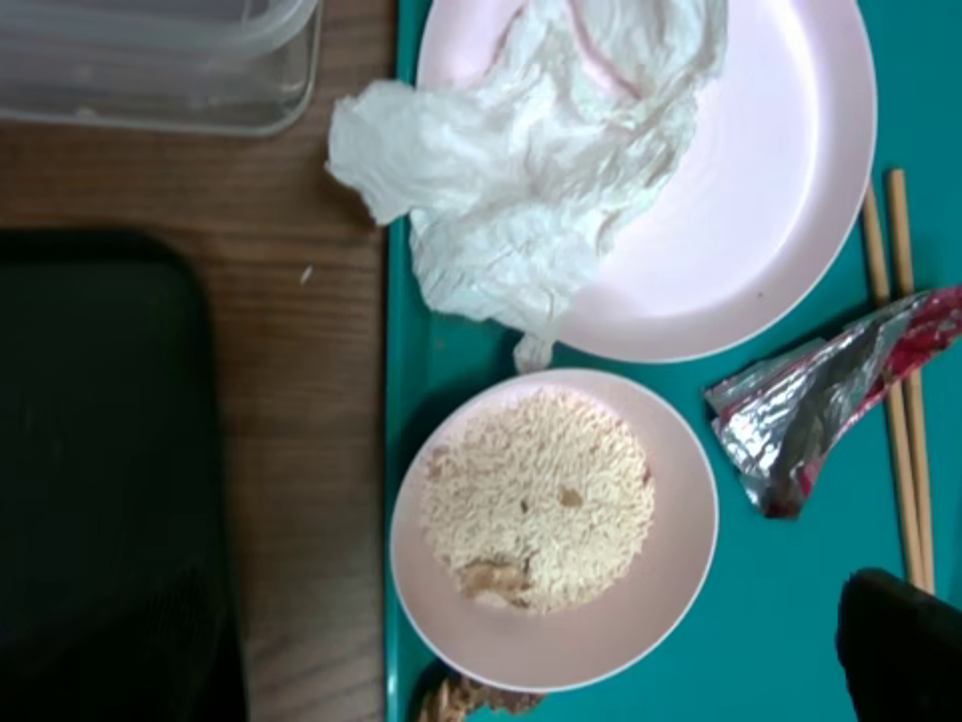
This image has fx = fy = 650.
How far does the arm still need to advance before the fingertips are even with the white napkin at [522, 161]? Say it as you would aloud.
Eighteen centimetres.

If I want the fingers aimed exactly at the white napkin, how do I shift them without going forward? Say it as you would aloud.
Zero centimetres left, three centimetres up.

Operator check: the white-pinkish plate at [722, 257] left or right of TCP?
Right.

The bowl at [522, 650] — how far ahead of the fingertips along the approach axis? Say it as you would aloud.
Ten centimetres.

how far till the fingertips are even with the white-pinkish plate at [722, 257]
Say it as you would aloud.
Twenty centimetres.

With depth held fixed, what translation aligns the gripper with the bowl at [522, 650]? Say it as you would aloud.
Zero centimetres left, fourteen centimetres down.

